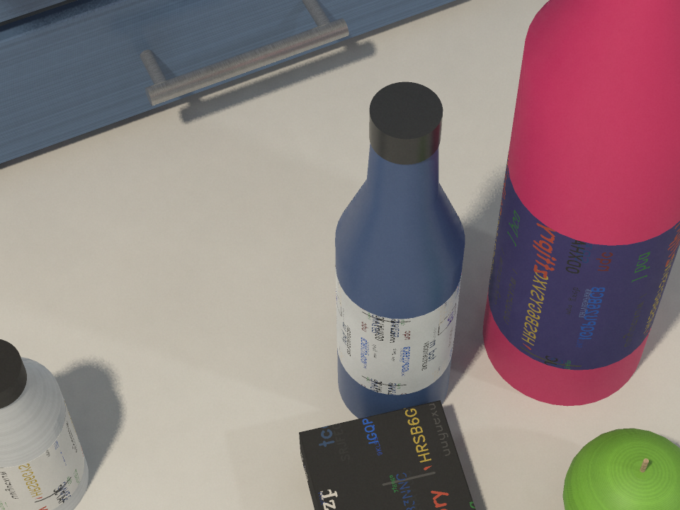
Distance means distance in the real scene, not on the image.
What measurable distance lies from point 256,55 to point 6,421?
273mm

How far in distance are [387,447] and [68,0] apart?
378mm

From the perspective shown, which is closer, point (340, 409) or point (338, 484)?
point (338, 484)

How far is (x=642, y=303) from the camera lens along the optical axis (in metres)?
0.693

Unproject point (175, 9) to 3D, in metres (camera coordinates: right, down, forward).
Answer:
(-0.093, -0.138, 0.808)

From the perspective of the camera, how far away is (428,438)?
726 mm

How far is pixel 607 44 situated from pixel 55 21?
1.118 ft

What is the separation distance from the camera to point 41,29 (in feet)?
2.542

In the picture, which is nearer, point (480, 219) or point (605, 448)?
point (605, 448)

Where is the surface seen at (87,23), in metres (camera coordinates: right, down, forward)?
(-0.139, -0.127, 0.786)

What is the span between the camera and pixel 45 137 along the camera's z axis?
844mm

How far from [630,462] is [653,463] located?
1.1cm

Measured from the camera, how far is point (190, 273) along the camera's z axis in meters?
0.816

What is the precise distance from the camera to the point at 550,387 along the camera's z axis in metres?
0.753

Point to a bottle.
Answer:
(398, 263)

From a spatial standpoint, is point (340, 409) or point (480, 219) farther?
point (480, 219)

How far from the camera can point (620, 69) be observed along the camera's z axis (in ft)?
1.840

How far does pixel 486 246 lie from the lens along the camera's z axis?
32.44 inches
